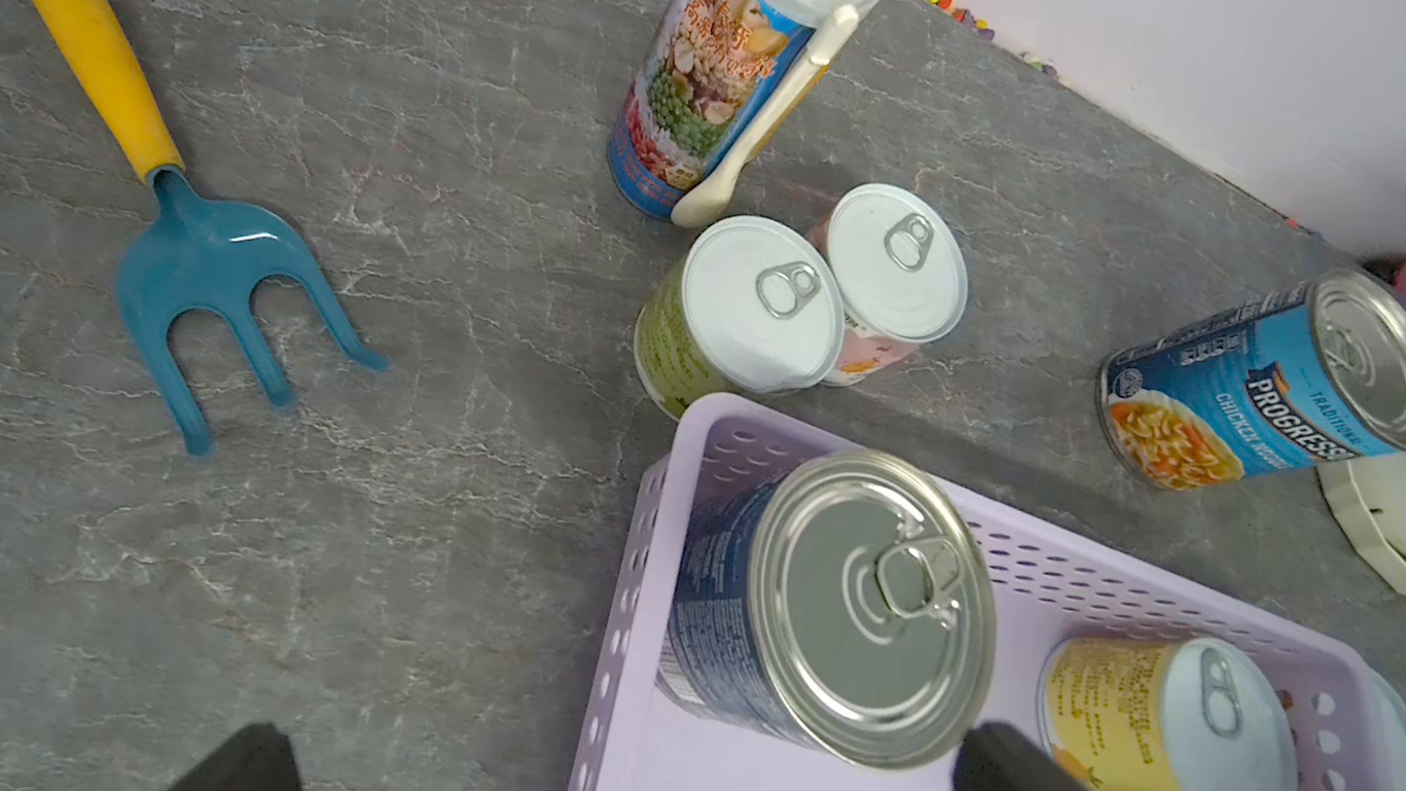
From this vantage point, how far off is the pale-lidded can at (x=827, y=644)? -> I'd say 19.6cm.
Check whether the pale-lidded can at (x=827, y=644) measures more than 20cm from side to side. -> no
distance from camera to the blue garden fork at (x=210, y=250)? -> 27.8cm or so.
